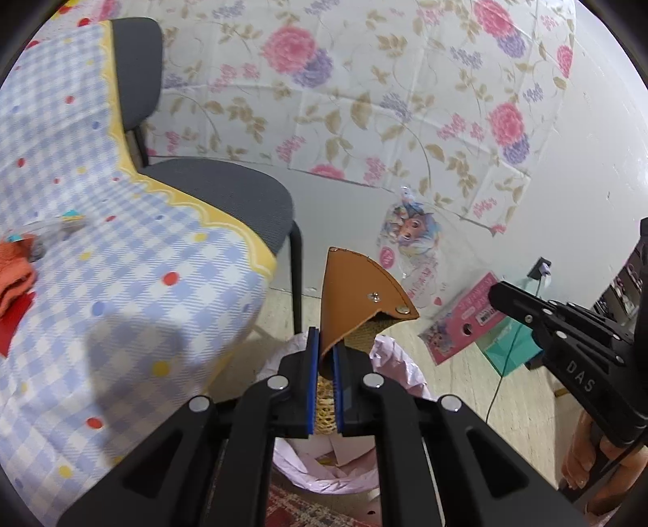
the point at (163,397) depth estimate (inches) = 6.0
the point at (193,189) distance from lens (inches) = 11.4
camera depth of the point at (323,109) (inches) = 17.2
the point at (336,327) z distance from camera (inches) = 4.6
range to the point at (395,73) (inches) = 14.3
